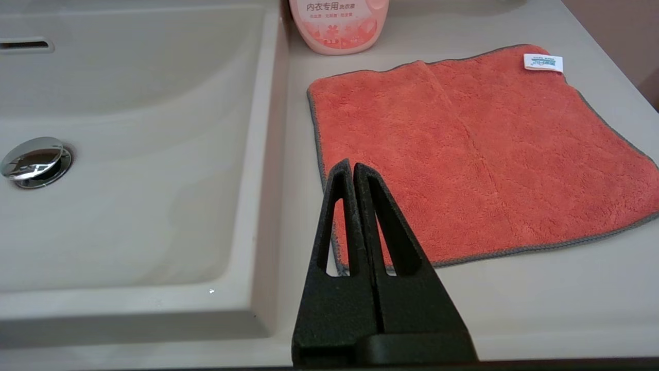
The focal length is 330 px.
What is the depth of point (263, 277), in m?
0.21
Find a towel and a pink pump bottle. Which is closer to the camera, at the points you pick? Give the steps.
Towel: at (479, 154), depth ≈ 29.3 cm
Pink pump bottle: at (336, 26), depth ≈ 34.3 cm
Depths: 29.3 < 34.3
Answer: towel
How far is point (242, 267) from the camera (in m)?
0.20
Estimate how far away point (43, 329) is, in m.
0.20
